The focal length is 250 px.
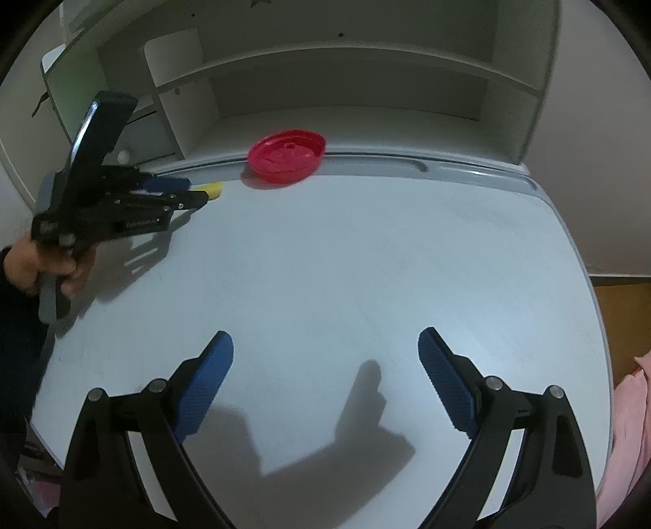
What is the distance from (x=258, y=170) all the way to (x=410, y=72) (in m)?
0.300

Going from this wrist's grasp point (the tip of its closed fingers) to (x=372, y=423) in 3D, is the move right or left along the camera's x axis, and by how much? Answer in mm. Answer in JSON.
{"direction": "right", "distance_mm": 26}

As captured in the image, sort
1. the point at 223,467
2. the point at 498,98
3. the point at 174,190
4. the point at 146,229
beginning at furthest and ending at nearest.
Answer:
the point at 498,98
the point at 174,190
the point at 146,229
the point at 223,467

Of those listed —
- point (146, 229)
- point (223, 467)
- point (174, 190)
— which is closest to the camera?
point (223, 467)

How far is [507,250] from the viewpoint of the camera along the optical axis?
0.598 feet

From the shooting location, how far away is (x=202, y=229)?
21.8 cm

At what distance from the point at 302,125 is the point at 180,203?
21.6 cm

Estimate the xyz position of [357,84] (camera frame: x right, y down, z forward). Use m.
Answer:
(0.051, -0.296, 0.326)

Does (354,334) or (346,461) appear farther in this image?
(354,334)

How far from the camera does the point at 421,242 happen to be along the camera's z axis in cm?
19.2

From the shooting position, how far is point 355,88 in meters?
0.334

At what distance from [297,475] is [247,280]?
0.142m

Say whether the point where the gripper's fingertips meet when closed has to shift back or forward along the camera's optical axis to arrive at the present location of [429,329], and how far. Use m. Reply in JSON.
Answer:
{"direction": "back", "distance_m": 0.024}

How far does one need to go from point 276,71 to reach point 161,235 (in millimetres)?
315

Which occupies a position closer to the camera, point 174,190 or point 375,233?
point 375,233

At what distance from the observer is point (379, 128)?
306 millimetres

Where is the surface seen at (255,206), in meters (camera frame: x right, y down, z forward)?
(-0.068, -0.058, 0.229)

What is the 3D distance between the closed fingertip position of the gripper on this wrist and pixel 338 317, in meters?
0.035

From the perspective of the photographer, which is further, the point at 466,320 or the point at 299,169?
the point at 299,169

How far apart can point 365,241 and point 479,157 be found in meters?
0.225

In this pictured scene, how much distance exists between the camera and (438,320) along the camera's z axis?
15.6 cm

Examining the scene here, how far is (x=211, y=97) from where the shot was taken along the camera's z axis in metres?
0.334

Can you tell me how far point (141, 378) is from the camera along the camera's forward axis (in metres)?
0.140

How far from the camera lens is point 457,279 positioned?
17.1 centimetres

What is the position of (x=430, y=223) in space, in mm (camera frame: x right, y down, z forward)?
(91, -38, 204)

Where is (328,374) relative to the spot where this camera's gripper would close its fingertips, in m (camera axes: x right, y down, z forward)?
(0.000, 0.029, 0.013)

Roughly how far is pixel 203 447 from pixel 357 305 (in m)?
0.145
